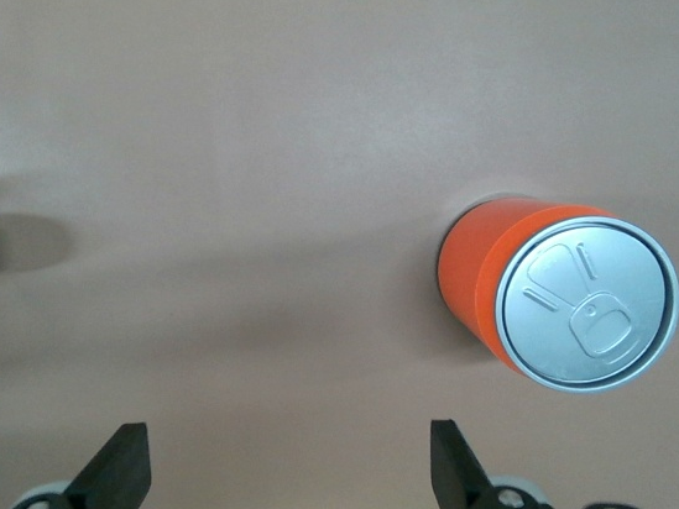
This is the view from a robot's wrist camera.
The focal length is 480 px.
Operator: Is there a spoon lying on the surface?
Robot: No, there isn't.
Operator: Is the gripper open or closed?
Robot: The gripper is open.
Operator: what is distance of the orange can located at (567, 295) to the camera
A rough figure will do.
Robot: 44 cm
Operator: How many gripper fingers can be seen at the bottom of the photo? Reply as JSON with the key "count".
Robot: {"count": 2}
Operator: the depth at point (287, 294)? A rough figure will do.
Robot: 64 cm
